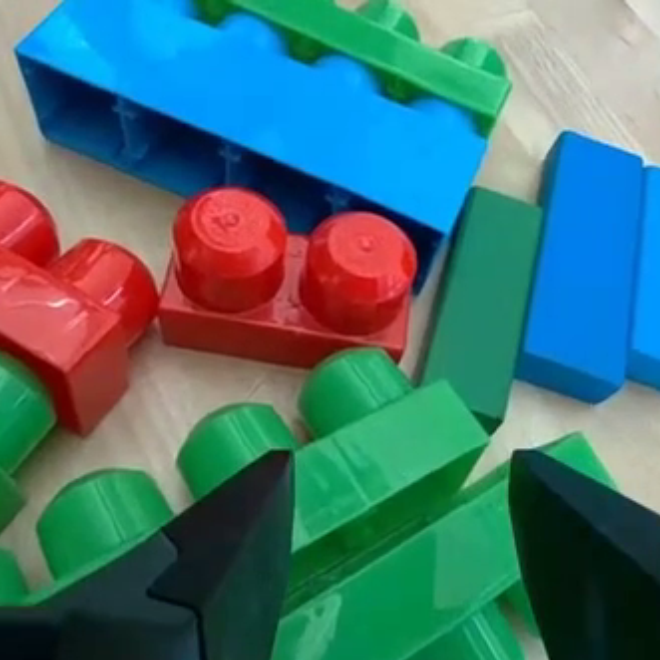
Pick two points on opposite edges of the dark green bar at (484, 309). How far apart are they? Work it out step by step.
True size: about 2.5 cm
Opposite edges: (437, 298), (524, 319)
Apparent size = sqrt((524 - 437)^2 + (319 - 298)^2) = 89 px
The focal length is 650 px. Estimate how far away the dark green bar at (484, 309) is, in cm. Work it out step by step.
Distance = focal length * true size / apparent size = 650 * 2.5 / 89 = 18.3 cm
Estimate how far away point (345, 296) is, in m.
0.152
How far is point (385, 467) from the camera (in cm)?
13.7
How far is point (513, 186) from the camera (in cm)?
22.0
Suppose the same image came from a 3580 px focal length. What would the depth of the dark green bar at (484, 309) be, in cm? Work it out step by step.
Distance = focal length * true size / apparent size = 3580 * 2.5 / 89 = 100.6 cm
